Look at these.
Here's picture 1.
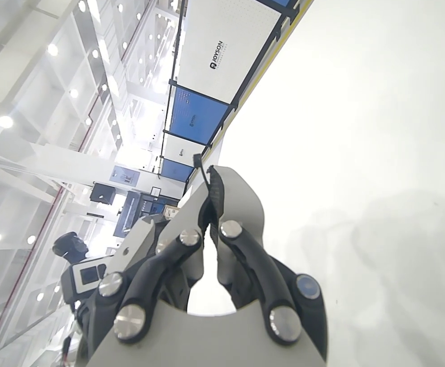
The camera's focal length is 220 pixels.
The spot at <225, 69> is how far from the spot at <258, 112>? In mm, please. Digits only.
2362
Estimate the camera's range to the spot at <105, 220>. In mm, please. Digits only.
6160
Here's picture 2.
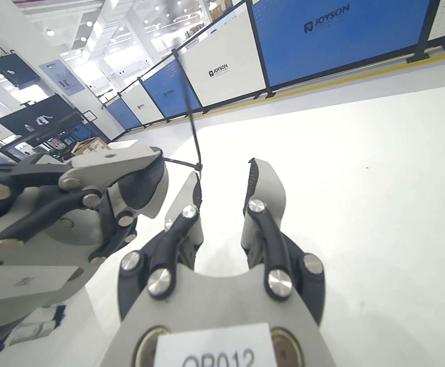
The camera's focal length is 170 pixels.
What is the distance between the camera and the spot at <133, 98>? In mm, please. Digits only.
3483
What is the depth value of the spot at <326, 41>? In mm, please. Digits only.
1583
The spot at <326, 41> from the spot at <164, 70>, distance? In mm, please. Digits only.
2371
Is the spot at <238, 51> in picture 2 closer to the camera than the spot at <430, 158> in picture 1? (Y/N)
N.
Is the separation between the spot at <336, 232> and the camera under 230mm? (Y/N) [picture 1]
Y.
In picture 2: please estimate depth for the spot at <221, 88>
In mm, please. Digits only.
2430
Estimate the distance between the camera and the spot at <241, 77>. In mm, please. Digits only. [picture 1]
2525
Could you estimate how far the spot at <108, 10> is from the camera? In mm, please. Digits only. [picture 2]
4132
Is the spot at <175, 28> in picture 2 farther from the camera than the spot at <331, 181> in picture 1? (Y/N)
Y.
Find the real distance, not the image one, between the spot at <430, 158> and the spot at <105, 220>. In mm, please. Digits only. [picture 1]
7218
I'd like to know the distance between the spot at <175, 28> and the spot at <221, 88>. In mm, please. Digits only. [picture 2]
4092
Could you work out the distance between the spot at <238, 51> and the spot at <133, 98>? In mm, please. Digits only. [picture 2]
2671
